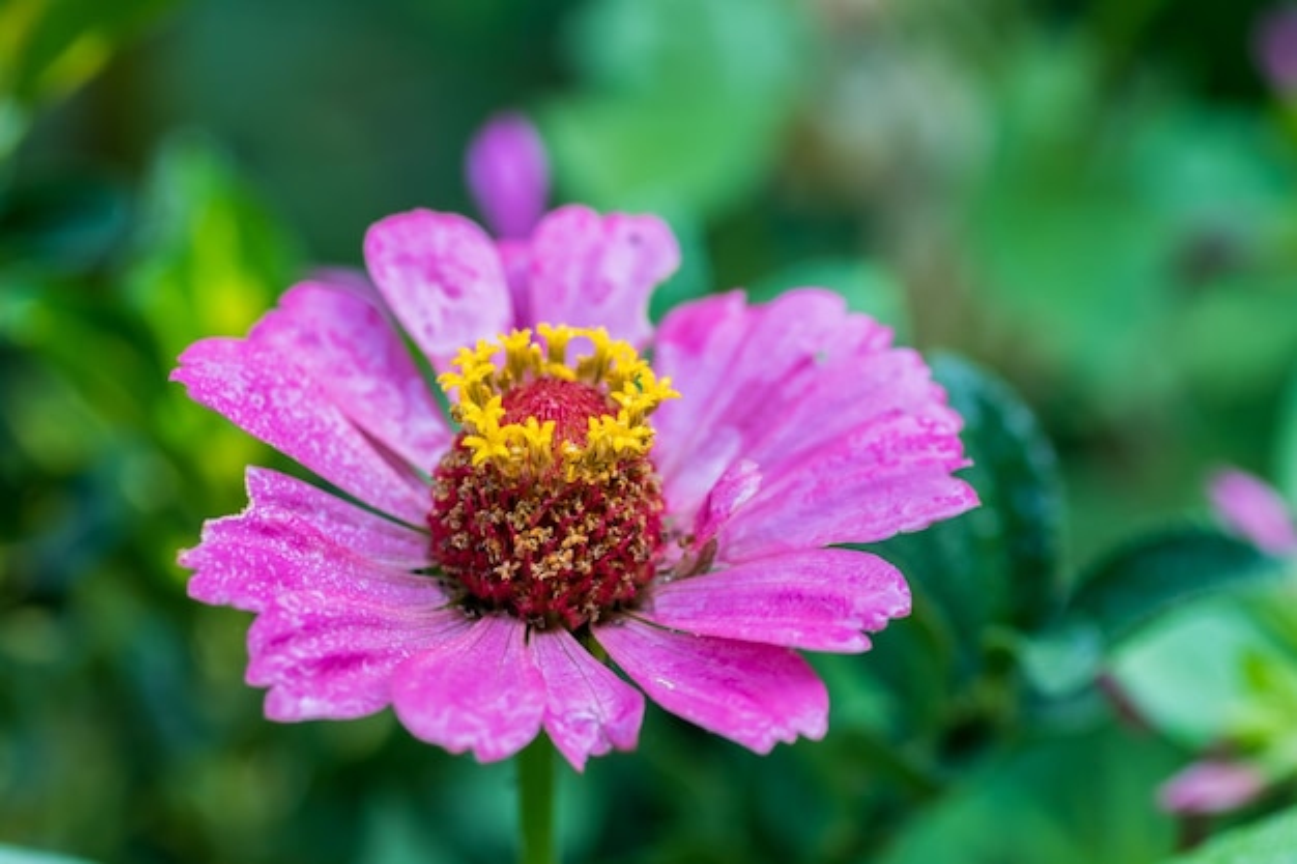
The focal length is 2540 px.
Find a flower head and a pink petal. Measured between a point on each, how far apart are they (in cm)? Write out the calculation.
Flower head: at (566, 487), depth ≈ 19.5 cm
Pink petal: at (788, 601), depth ≈ 17.3 cm
Offset in the image plane ≈ 1.7 cm
Depth offset = 19.5 − 17.3 = 2.2 cm
Straight-line distance = √(offset in the image plane² + depth offset²) = √(1.7² + 2.2²) = 2.8 cm
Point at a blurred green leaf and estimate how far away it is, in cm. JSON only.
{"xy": [1005, 519], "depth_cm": 20.8}
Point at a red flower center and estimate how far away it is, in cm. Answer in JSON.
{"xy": [548, 498], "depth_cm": 19.5}
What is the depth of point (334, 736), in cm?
25.8
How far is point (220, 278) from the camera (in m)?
0.255
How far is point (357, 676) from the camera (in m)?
0.166
